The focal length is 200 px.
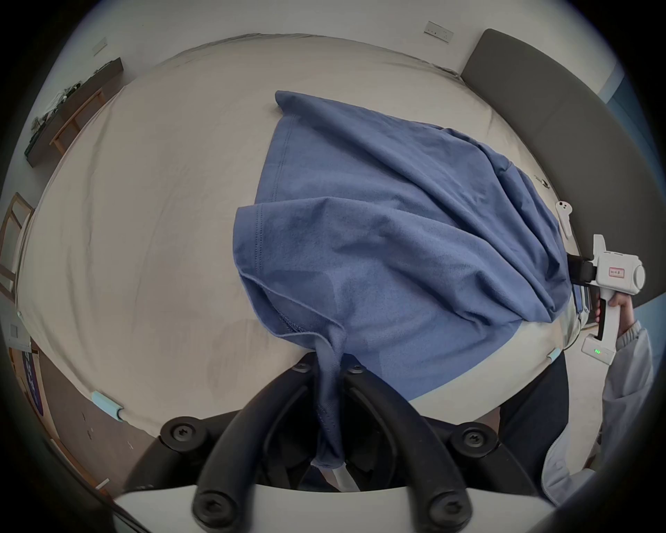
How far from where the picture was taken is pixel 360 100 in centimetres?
25.9

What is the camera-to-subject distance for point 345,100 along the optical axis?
0.832 feet

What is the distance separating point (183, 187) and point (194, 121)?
0.15 meters

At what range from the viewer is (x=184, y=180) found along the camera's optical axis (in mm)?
167

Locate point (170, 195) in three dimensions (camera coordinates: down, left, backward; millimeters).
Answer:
(-80, 180, -160)

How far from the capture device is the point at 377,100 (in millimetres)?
268

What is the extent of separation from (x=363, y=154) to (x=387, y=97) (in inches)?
8.99

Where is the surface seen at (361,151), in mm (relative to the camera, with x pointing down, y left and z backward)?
(-130, -31, -196)

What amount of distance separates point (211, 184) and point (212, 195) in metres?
0.02

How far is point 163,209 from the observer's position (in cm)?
15.5

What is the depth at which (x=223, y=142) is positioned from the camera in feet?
0.63

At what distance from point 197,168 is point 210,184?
0.03m

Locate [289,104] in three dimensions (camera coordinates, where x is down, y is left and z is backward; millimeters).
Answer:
(-227, 62, -209)

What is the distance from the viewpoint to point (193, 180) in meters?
0.17

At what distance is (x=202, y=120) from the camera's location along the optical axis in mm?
199

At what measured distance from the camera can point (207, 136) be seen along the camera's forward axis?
19.0 centimetres
